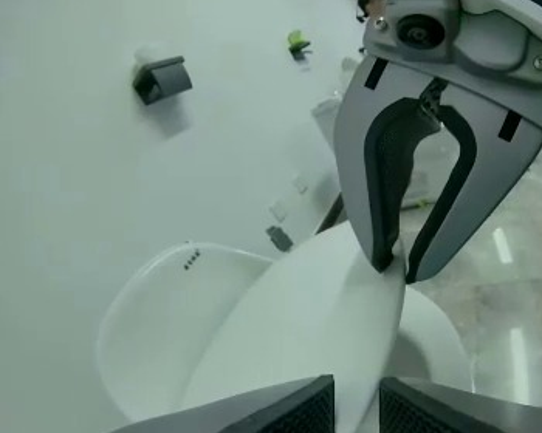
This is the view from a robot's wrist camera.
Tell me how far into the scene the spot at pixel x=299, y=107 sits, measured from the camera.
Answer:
58.0 inches
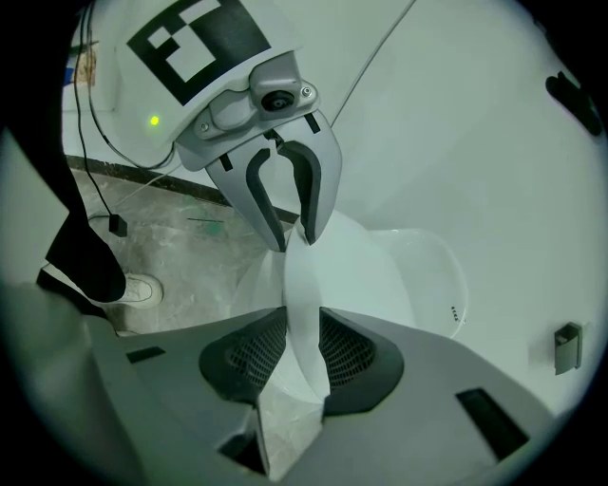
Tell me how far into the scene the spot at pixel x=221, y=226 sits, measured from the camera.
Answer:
23.0 inches
